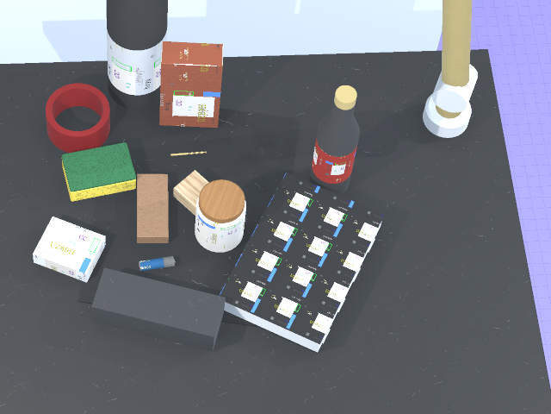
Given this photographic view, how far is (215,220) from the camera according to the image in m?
2.35

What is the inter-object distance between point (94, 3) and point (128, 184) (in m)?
0.54

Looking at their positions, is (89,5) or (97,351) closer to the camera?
(97,351)

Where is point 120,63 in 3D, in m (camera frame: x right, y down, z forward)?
(-0.228, -0.210, 2.452)

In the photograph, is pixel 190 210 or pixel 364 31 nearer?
pixel 190 210

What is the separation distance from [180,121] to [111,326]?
0.35 metres

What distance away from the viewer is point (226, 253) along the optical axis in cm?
243.4

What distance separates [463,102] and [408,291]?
11.64 inches

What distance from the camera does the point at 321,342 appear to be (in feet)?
7.75

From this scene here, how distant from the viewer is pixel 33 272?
2.40m

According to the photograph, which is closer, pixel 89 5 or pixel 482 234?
pixel 482 234

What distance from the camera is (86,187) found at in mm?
2433

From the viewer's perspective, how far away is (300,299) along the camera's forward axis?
2.37 meters

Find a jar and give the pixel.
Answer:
[220, 216]

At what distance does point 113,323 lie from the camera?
235.2 cm

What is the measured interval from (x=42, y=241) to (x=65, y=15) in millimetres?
641

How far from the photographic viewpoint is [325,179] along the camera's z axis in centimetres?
245.7

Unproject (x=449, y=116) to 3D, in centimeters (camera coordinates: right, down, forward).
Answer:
(26.5, -13.7, 253.8)
